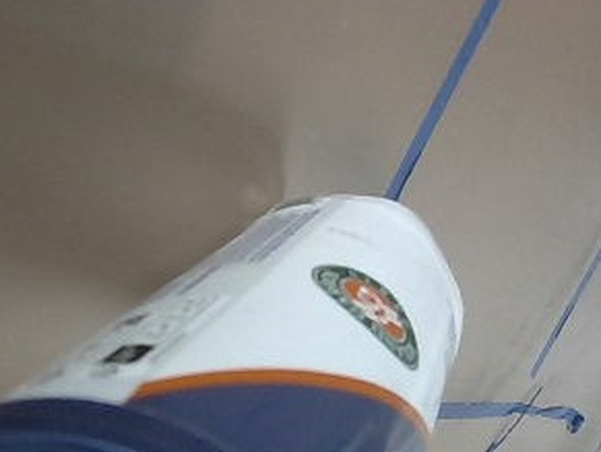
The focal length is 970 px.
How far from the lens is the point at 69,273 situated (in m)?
0.261

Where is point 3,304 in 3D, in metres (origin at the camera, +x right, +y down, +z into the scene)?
(-0.077, 0.020, 0.248)

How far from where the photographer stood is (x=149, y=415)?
0.121 metres

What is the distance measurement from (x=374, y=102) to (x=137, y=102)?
10.2 centimetres

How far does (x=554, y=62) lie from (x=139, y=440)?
1.090 ft

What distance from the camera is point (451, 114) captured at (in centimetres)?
36.7

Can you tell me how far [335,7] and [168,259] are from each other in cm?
8.9

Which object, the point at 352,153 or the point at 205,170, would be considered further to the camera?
the point at 352,153

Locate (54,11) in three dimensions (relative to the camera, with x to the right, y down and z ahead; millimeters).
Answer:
(-55, -48, 222)

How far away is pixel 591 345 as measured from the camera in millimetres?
628

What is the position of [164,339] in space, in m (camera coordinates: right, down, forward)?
(-0.021, 0.018, 0.151)

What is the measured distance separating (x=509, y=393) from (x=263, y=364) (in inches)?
17.28

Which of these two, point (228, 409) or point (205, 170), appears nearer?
point (228, 409)

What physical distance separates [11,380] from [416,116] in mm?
170

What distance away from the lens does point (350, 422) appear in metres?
0.147

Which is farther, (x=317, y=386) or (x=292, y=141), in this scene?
(x=292, y=141)

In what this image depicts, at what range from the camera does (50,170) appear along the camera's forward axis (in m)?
0.241

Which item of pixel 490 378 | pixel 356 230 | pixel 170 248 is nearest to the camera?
pixel 356 230

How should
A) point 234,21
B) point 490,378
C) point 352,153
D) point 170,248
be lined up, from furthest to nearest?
point 490,378 > point 352,153 > point 170,248 > point 234,21

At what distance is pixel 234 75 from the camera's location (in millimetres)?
273

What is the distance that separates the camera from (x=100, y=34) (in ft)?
0.767

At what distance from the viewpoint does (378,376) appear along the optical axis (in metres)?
0.167

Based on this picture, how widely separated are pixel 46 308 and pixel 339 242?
0.302 ft
